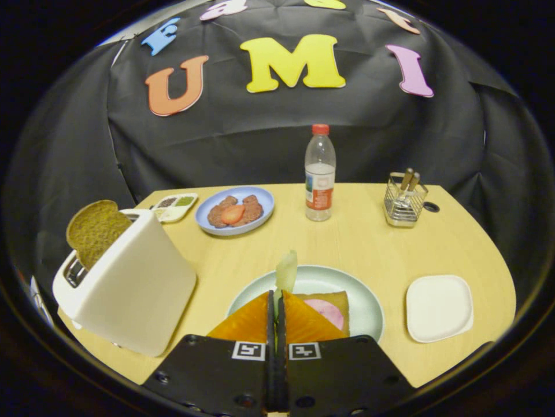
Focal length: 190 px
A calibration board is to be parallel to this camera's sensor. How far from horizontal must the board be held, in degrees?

58

